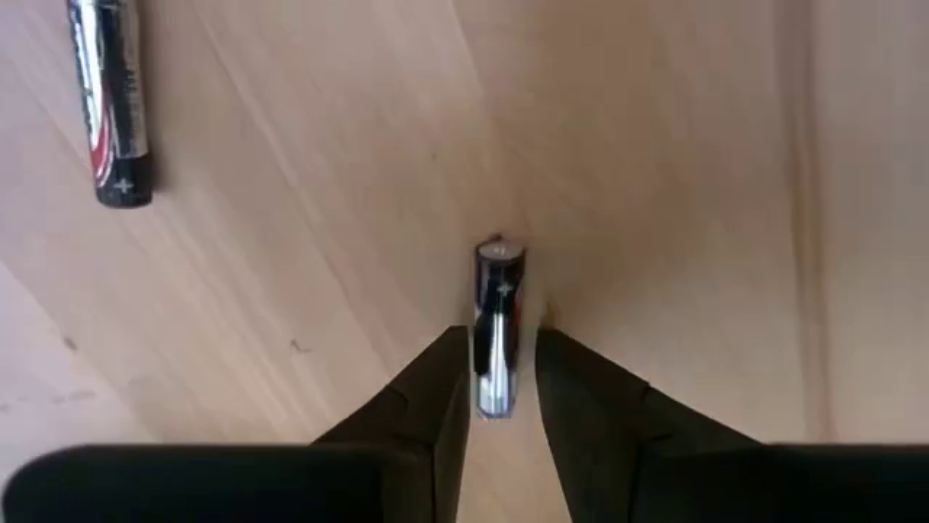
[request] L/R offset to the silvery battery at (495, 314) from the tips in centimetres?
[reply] 0.4 to the left
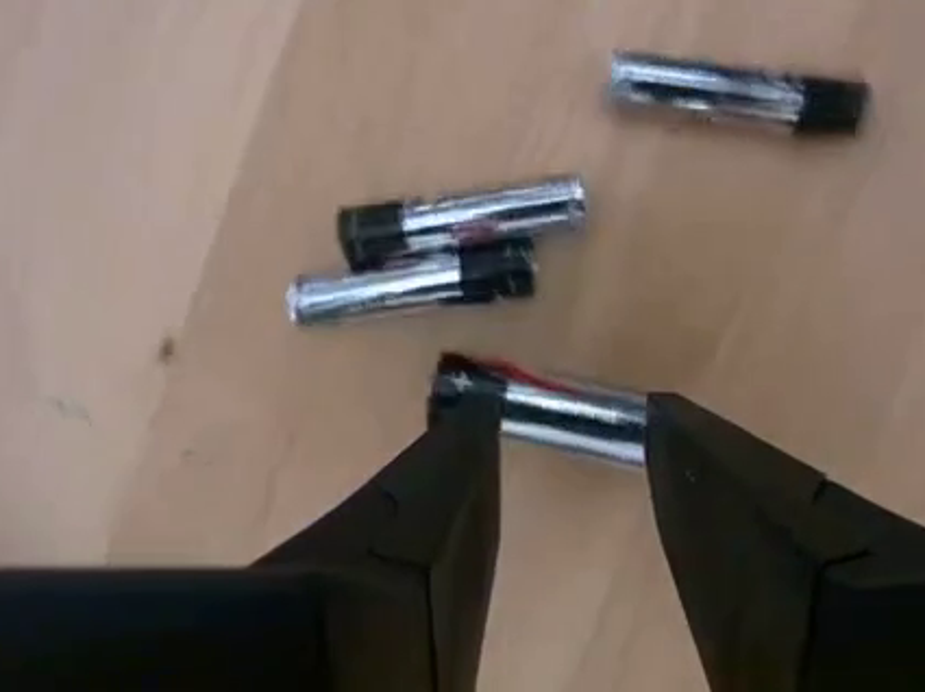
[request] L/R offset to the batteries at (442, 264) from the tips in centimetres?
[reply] 2.2 to the left
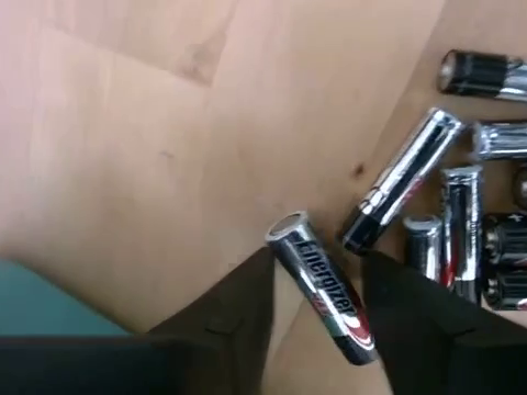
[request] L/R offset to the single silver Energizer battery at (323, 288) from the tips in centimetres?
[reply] 0.2 to the left
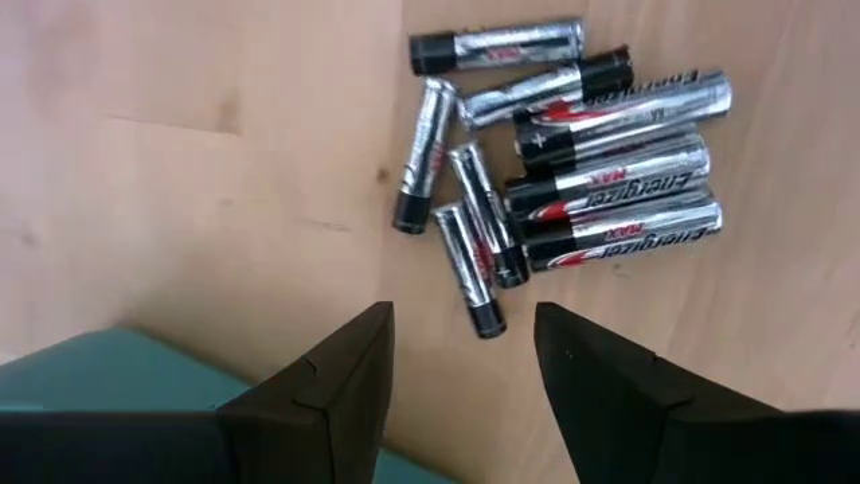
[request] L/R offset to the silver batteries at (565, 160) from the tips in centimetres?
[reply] 2.3 to the right
